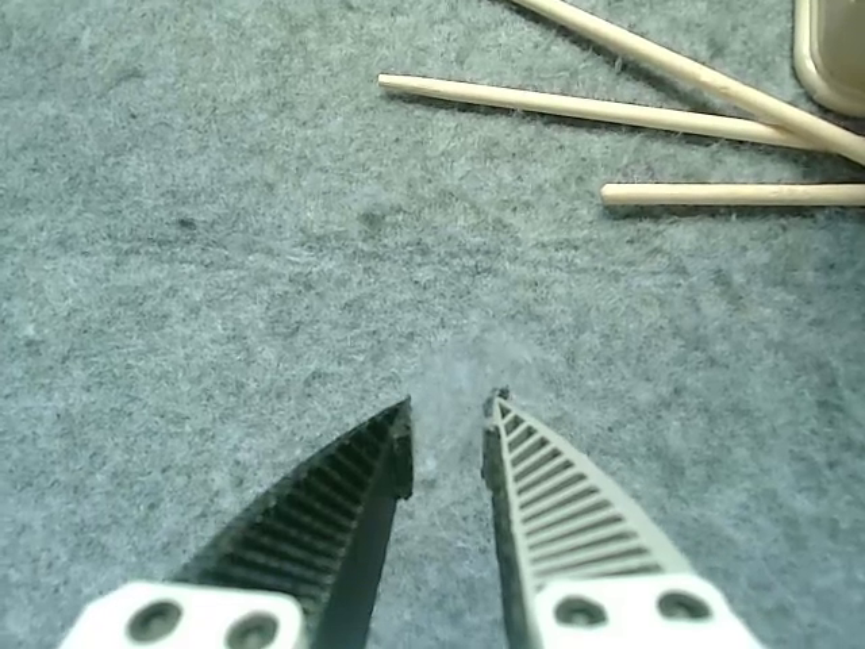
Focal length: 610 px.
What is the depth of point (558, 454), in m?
0.108
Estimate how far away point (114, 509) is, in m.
0.177
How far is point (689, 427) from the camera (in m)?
0.158
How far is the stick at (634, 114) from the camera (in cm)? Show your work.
Actual size ≈ 12.4 cm
Endpoints: (378, 80), (797, 137)
Size in pixels = sqrt((797 - 378)^2 + (137 - 80)^2) = 423 px
Depth = focal length * actual size / size in pixels = 610 * 12.4 / 423 = 17.9 cm
